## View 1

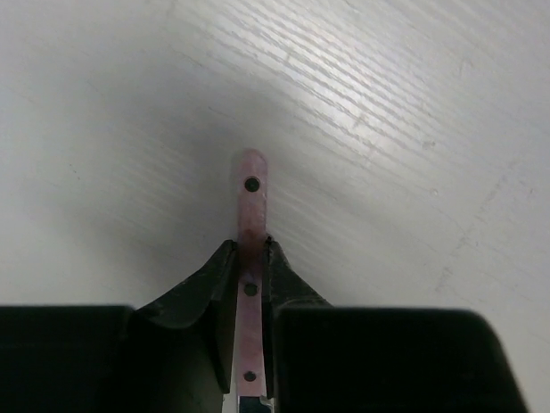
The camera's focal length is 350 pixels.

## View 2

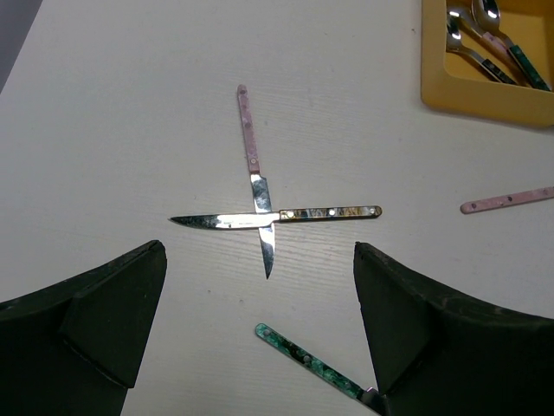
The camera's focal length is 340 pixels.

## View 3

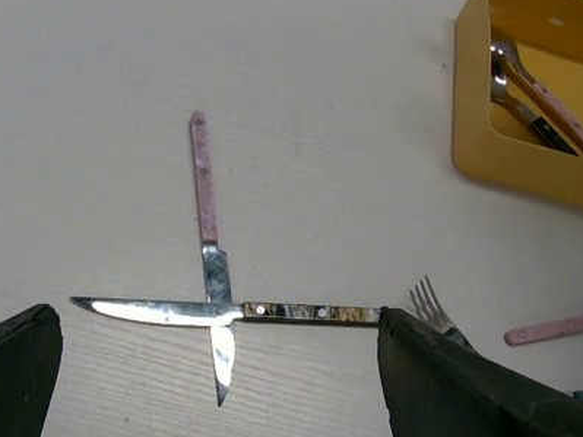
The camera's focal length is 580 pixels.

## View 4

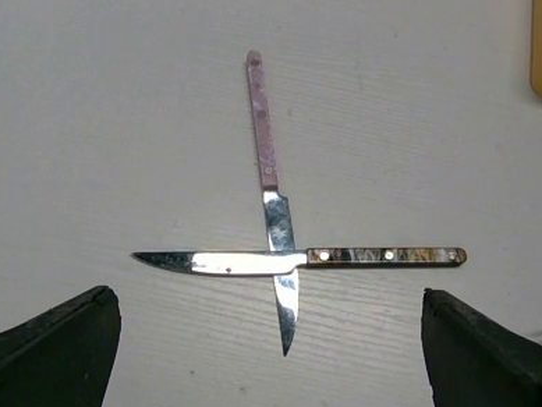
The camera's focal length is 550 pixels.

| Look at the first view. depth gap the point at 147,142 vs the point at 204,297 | 5.0 cm |
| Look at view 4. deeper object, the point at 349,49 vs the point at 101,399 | The point at 349,49 |
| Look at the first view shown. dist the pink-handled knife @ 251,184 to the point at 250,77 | 4.0 cm |
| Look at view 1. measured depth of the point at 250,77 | 12.9 cm |
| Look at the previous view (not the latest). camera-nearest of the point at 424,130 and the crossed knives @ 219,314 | The crossed knives @ 219,314 |
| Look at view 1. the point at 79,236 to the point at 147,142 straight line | 5.1 cm |
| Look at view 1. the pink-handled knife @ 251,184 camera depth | 13.8 cm |
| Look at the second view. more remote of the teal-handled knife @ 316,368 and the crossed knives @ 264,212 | The crossed knives |
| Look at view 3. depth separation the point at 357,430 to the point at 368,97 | 14.6 cm |
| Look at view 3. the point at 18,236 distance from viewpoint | 38.9 cm |
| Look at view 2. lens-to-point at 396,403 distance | 9.9 cm |
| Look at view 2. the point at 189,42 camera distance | 44.0 cm |
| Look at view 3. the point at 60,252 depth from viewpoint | 39.2 cm |
